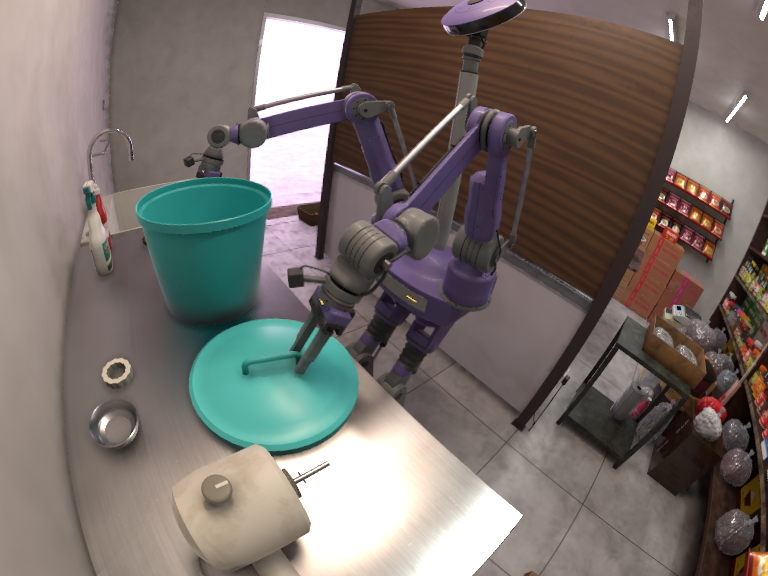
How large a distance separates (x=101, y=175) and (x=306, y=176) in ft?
11.483

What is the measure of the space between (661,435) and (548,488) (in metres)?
1.064

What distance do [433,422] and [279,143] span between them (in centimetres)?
741.1

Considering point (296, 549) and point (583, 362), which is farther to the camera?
point (583, 362)

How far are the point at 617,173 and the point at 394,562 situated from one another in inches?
52.69

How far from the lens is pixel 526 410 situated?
1508 millimetres

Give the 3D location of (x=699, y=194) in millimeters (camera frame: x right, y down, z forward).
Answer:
(3723, -1103, 2441)

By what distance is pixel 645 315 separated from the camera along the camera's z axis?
2.928 meters

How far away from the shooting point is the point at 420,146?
568 millimetres

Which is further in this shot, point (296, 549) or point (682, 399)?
point (682, 399)

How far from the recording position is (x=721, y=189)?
7.461ft

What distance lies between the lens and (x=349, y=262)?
496 mm

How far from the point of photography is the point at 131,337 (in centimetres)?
55.6

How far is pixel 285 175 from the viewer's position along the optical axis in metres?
4.691

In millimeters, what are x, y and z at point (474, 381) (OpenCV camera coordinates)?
(537, 555, 1831)

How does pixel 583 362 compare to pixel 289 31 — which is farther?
pixel 289 31

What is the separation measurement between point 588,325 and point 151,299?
5.028 feet

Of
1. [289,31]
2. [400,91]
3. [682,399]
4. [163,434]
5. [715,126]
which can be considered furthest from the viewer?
[289,31]

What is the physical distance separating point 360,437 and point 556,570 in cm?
129.6

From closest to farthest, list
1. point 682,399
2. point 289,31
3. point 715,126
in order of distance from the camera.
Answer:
1. point 682,399
2. point 715,126
3. point 289,31

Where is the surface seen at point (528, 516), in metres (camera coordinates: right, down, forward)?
(0.657, 1.039, 1.125)

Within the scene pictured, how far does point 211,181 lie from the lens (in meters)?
0.718

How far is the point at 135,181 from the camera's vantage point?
96.29 inches
